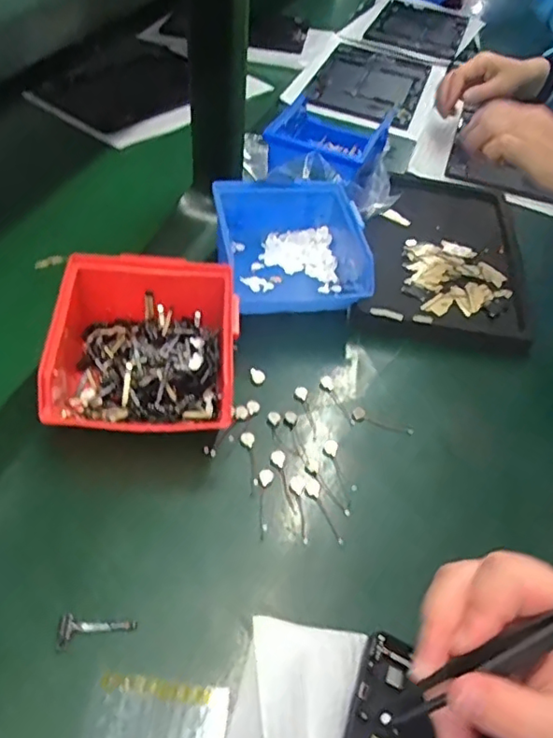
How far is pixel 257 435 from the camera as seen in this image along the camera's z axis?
41.9 cm

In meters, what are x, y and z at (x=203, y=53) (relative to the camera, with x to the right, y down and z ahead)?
(-0.065, -0.280, 0.517)

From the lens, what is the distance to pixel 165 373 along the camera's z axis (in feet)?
1.337

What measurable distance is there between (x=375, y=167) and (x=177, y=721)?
0.549 m

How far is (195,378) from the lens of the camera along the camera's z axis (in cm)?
42.3

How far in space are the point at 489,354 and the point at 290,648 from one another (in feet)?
0.963

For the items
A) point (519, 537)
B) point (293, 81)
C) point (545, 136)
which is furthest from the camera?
point (293, 81)

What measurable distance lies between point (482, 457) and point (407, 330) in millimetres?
121

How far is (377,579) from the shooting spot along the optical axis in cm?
36.0

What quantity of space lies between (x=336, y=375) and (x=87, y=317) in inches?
7.94

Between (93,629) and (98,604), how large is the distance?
1.3 centimetres

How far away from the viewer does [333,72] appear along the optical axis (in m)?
0.840

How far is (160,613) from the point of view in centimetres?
33.4

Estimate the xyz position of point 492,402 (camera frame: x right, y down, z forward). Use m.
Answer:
(0.169, 0.026, 0.457)

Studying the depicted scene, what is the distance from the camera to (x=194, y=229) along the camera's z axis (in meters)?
0.563

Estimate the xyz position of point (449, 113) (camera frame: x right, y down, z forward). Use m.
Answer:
(0.222, -0.327, 0.746)

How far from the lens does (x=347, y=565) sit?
364 mm

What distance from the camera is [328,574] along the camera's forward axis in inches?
14.04

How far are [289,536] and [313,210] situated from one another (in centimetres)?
31.2

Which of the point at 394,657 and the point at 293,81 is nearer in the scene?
the point at 394,657

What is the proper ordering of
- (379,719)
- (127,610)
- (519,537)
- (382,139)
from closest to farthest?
(379,719), (127,610), (519,537), (382,139)

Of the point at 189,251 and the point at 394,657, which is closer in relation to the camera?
the point at 394,657

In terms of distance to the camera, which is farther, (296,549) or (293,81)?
(293,81)
